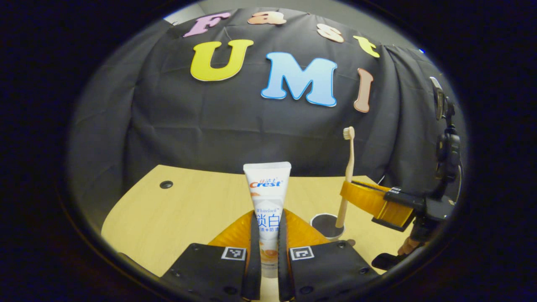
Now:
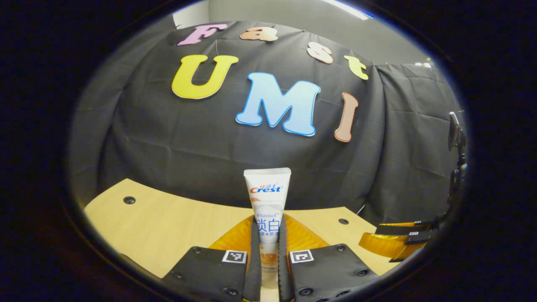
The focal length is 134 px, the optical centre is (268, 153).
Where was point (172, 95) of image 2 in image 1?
[193, 80]
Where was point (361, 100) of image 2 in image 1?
[375, 75]
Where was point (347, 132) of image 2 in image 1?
[365, 104]
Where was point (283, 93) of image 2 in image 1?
[303, 69]
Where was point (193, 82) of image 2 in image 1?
[212, 66]
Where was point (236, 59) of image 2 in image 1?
[251, 42]
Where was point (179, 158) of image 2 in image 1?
[210, 136]
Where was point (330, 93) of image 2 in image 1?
[346, 69]
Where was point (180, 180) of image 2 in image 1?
[213, 156]
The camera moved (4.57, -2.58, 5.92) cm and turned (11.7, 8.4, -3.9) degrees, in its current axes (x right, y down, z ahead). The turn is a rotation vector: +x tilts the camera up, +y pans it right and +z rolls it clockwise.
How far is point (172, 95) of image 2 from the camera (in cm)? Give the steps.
In image 1: (193, 80)
Lens distortion: too large to triangulate
Depth ≈ 53.3 cm
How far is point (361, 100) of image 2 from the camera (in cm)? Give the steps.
In image 1: (375, 75)
Lens distortion: too large to triangulate
Depth ≈ 70.9 cm
